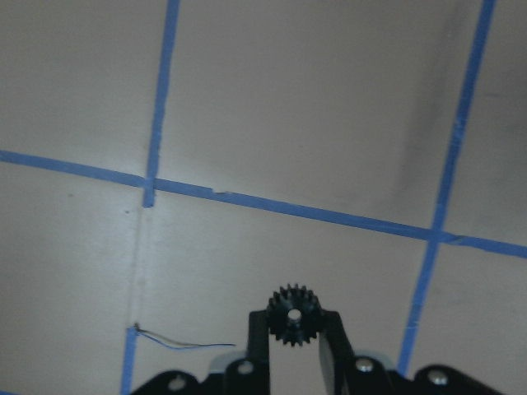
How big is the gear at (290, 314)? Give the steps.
Physical span ≈ 2.2 cm
Edges: (267, 317), (322, 312)
Apparent span = √((322 - 267)² + (317 - 312)²) = 55 px
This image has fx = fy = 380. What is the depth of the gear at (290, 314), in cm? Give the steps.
Distance = focal length × physical span / apparent span = 380 × 2.2 / 55 = 15.2 cm
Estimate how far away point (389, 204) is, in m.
0.322
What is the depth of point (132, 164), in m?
0.332
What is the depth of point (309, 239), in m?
0.332
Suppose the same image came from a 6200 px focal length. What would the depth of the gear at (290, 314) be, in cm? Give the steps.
Distance = focal length × physical span / apparent span = 6200 × 2.2 / 55 = 248.0 cm
